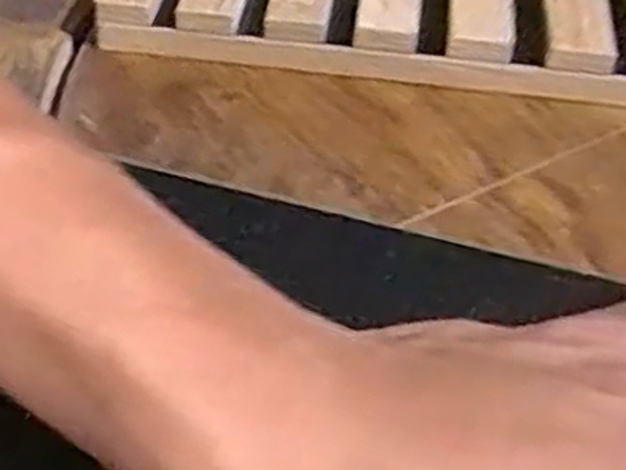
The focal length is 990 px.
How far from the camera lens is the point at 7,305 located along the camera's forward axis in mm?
165

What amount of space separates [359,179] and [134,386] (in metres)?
0.158

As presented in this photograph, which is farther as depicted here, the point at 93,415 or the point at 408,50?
the point at 408,50

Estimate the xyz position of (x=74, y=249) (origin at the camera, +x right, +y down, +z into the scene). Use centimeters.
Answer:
(-4.1, 0.3, 16.7)

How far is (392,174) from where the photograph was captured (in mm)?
311

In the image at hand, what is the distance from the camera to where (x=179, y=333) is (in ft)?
0.549

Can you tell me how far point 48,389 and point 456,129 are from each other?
190 millimetres

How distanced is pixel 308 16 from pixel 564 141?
0.301 feet

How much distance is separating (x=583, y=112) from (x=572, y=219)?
0.051 m

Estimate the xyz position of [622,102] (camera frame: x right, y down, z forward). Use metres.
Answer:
(0.099, -0.044, 0.332)

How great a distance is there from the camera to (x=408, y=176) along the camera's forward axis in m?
0.310

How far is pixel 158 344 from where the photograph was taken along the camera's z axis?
0.166 meters

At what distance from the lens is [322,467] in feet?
0.547

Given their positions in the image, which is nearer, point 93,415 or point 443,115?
point 93,415

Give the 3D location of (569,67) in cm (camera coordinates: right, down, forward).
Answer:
(8.2, -5.5, 32.8)

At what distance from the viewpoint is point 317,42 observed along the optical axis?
0.334 metres

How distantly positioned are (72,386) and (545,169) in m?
0.190

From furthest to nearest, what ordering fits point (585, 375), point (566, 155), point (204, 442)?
point (566, 155) → point (585, 375) → point (204, 442)

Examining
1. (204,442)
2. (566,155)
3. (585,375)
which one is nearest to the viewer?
(204,442)

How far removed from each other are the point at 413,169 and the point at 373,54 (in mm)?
47

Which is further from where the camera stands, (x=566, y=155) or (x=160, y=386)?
(x=566, y=155)

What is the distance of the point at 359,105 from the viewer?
332mm

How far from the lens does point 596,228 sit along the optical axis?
0.300m
